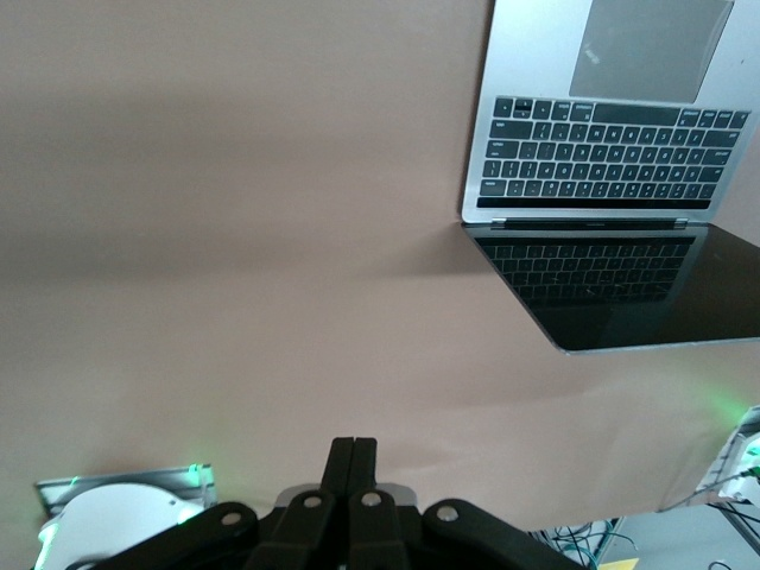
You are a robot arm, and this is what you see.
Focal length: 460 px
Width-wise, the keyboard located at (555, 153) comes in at 4.1 inches.
